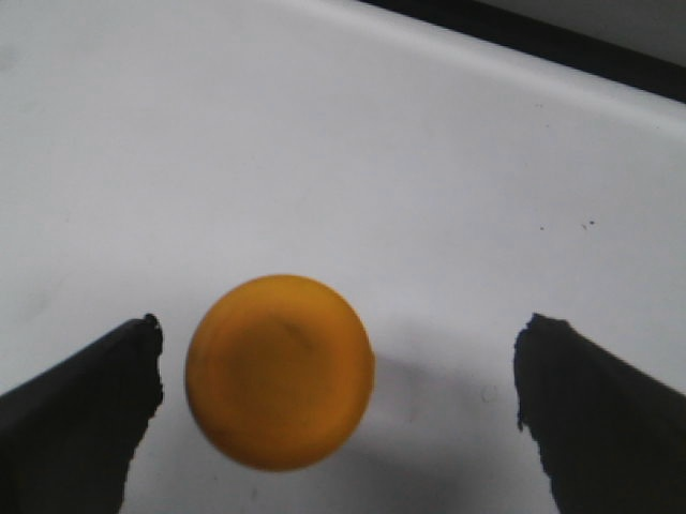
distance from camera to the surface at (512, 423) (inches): 7.2
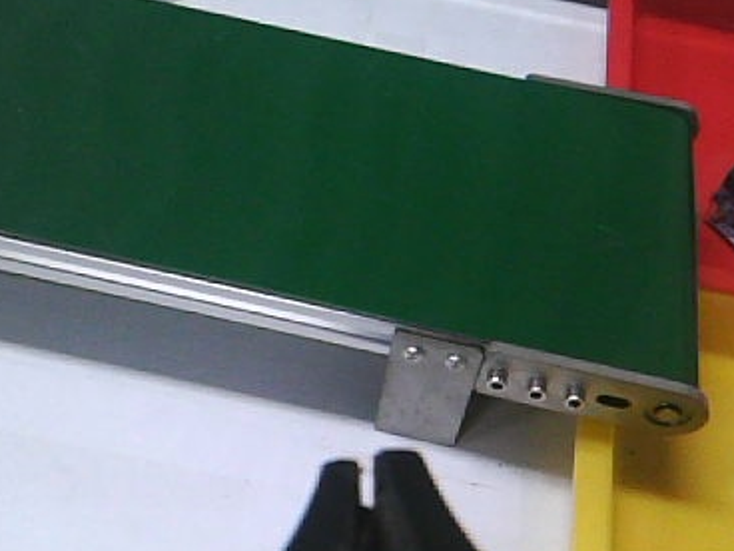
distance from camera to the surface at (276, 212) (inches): 14.8
